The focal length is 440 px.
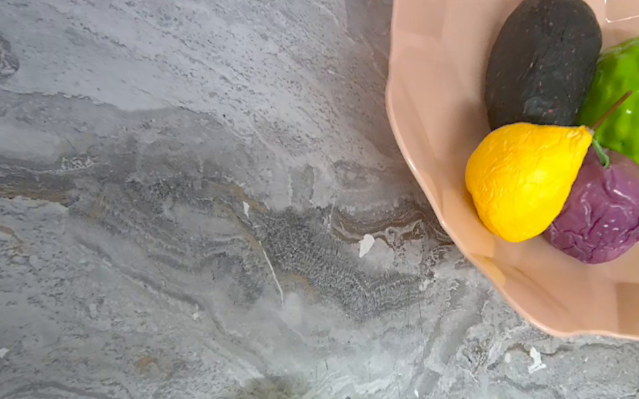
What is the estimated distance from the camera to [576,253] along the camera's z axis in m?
0.220

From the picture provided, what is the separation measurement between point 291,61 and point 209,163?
0.232 ft

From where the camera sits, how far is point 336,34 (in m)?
0.278

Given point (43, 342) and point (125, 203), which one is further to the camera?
point (125, 203)

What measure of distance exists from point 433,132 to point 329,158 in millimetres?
58

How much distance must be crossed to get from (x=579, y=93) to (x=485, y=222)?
91 millimetres

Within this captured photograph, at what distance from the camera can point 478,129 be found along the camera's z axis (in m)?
0.255

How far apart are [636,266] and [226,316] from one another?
0.227 m

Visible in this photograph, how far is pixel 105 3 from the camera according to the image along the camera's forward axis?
0.264 meters

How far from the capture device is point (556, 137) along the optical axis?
191 millimetres

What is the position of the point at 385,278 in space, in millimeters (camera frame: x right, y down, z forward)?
(36, 40, 236)

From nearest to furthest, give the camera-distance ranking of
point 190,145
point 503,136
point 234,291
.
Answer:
point 503,136 → point 234,291 → point 190,145

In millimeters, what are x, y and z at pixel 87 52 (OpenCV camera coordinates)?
(-103, -60, 255)

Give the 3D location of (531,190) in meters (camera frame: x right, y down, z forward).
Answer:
(0.096, -0.005, 0.191)

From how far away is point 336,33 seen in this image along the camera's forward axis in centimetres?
27.8

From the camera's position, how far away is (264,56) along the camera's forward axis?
267mm

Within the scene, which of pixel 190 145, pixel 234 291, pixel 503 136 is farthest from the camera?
pixel 190 145

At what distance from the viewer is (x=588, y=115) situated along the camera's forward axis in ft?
0.766

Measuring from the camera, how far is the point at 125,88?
0.826 feet

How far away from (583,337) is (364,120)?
7.09 inches

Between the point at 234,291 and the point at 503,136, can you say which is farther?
the point at 234,291

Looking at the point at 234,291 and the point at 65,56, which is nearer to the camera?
the point at 234,291

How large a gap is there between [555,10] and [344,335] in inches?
7.52
